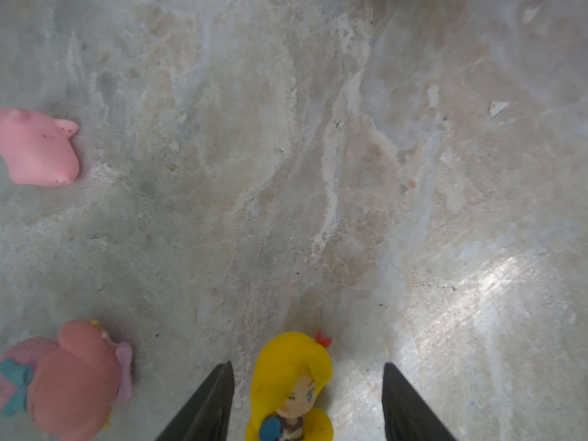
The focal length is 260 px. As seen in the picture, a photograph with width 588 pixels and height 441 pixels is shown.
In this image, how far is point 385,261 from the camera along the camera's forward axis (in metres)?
0.13

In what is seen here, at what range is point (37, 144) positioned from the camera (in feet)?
0.49

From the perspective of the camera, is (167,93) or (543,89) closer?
(543,89)

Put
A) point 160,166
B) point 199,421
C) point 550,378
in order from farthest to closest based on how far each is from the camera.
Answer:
point 160,166 > point 550,378 > point 199,421

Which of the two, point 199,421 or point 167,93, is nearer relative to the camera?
point 199,421

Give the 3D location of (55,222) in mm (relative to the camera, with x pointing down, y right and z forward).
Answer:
(1, -154, 175)

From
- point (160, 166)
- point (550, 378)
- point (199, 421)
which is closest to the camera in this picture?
point (199, 421)

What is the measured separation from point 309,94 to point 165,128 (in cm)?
8.8

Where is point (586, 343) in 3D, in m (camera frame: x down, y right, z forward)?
(0.052, 0.134, 0.110)

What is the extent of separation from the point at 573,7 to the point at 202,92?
7.42 inches

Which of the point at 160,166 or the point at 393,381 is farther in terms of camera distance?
the point at 160,166

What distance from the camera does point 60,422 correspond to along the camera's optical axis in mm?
129

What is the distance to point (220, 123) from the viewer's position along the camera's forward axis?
0.498 feet

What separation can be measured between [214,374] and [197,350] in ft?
0.24

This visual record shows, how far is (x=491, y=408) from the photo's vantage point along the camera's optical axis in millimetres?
117

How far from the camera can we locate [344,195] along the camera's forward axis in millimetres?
136

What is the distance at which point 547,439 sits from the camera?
11.1 centimetres

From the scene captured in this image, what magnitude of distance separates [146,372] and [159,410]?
2.3 centimetres

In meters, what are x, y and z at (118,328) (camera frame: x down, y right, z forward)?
(0.062, -0.108, 0.163)

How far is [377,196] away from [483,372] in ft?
0.31

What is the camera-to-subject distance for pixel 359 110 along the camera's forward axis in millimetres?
135

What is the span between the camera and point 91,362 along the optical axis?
0.446 feet

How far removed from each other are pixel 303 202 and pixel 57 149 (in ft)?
0.48
